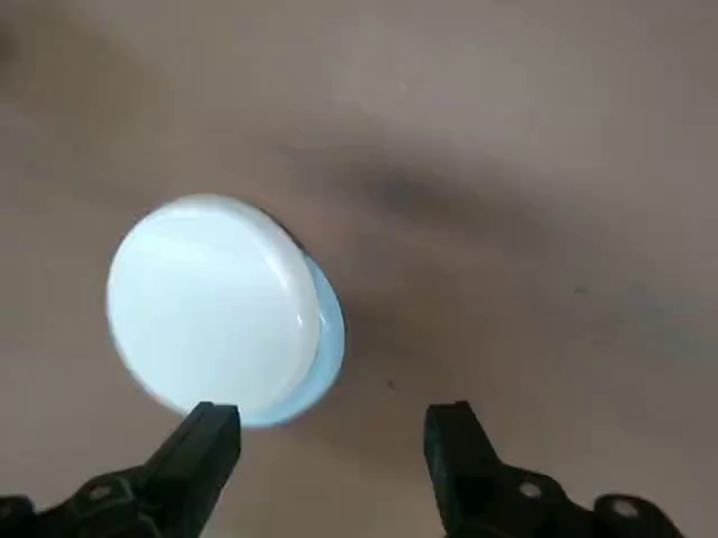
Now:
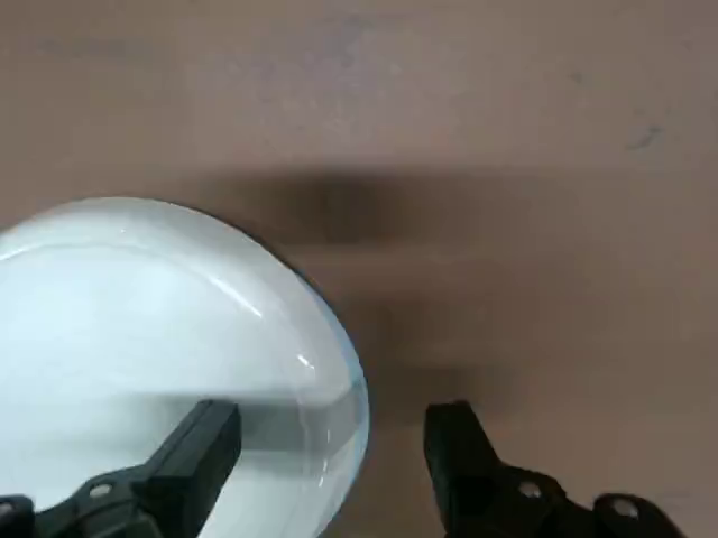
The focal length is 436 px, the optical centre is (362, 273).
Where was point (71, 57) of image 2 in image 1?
[263, 147]
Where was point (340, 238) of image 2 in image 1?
[358, 277]
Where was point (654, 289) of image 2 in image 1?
[511, 366]
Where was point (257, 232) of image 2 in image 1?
[318, 258]
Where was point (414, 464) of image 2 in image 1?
[353, 405]
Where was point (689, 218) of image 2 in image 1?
[540, 337]
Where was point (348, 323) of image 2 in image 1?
[346, 319]
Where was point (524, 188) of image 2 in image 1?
[459, 289]
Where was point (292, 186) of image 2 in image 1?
[344, 244]
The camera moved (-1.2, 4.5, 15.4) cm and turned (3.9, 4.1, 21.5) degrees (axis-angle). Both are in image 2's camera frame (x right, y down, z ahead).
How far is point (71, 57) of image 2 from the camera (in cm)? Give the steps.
Match in image 1: (263, 147)
Lens distortion: small
With the camera's turn undone = (263, 147) rotated by (-3.9, -4.1, -21.5) degrees = (197, 226)
Parallax in y = 226 − 57 = 169 px
Pixels from centre = 226 − 273 = -47 px
Depth = (focal length × move down − pixels from centre × move ahead) / parallax = (436 × 4.5 − (-47) × 15.4) / 169 = (1962 − (-723.8)) / 169 = 2685.8 / 169 = 15.9 cm
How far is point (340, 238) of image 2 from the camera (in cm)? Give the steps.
Match in image 1: (358, 277)
Lens distortion: small
With the camera's turn undone = (358, 277) rotated by (-3.9, -4.1, -21.5) degrees = (335, 313)
Parallax in y = 313 − 238 = 75 px
Pixels from centre = 313 − 273 = 40 px
Depth = (focal length × move down − pixels from centre × move ahead) / parallax = (436 × 4.5 − 40 × 15.4) / 75 = (1962 − 616) / 75 = 1346 / 75 = 17.9 cm
